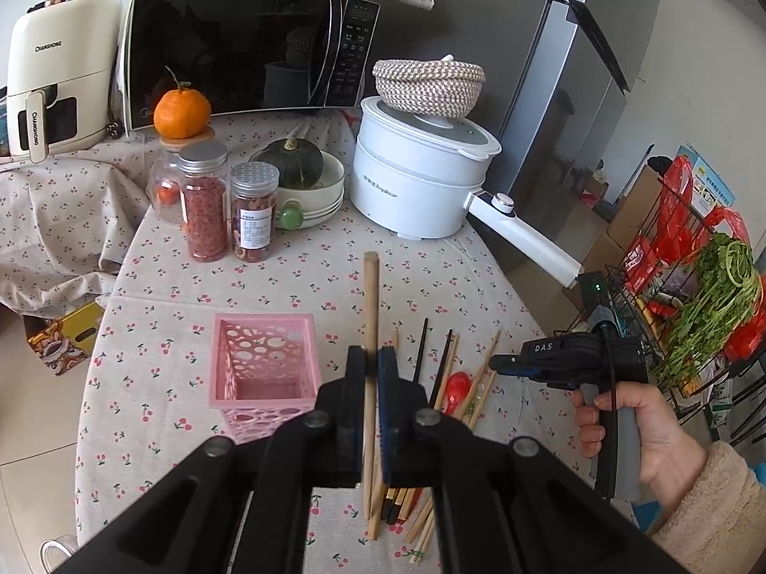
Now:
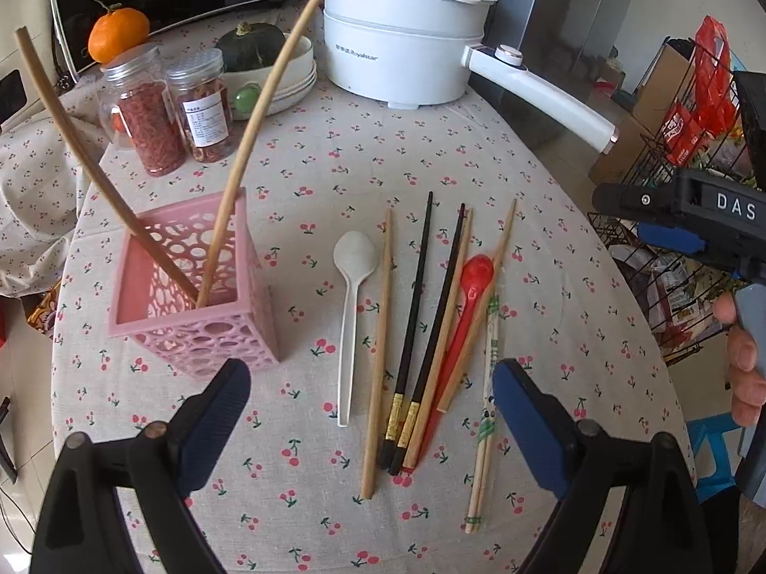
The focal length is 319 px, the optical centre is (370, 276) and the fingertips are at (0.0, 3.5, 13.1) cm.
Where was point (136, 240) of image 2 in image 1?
[220, 335]
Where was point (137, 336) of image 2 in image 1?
[226, 410]
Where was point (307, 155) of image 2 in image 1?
[332, 274]
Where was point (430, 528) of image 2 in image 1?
[415, 565]
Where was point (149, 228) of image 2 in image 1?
[230, 326]
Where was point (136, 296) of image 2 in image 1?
[220, 379]
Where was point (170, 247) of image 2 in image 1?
[240, 342]
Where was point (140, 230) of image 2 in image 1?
[222, 327]
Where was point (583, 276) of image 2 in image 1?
[540, 388]
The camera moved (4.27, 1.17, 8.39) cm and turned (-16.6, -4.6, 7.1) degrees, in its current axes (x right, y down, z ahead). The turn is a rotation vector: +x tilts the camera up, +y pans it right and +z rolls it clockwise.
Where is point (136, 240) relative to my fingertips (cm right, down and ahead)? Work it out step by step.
Match in image 1: (220, 335)
Lens distortion: too large to triangulate
Depth by eye ≈ 14.4 cm
Right of the camera ≈ -13.2 cm
Down from the camera ≈ -2.0 cm
Offset = (right, down, depth) − fingertips = (-13.2, -2.0, 14.4) − (0.0, 3.5, 13.1) = (-13.2, -5.5, 1.3) cm
Would closing now pinch that exact spot? no
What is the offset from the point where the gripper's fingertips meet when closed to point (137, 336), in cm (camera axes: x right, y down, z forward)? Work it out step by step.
Match in image 1: (226, 410)
Lens distortion: too large to triangulate
Depth by eye ≈ 12.5 cm
Right of the camera ≈ -11.5 cm
Down from the camera ≈ 3.0 cm
Offset = (right, down, depth) − fingertips = (-11.5, 3.0, 12.5) − (0.0, 3.5, 13.1) = (-11.5, -0.5, -0.6) cm
Would closing now pinch that exact spot? no
